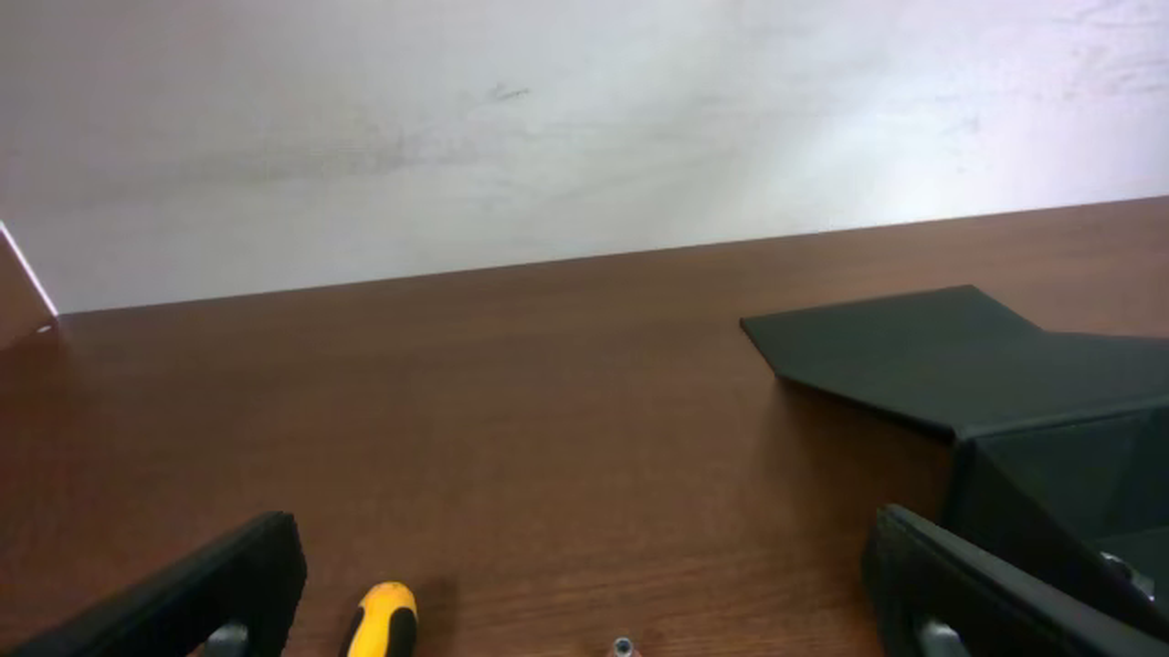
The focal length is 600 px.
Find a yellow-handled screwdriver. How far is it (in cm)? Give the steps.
Location: (384, 630)
Edges: (355, 619), (417, 619)
Apparent span = 417 − 355 = 62 px
Real span ≈ 2.5 cm
Depth = focal length × real span ÷ apparent span = 600 × 2.5 ÷ 62 = 24.2 cm
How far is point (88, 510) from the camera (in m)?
0.36
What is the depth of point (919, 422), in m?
0.27
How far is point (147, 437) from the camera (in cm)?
41.9
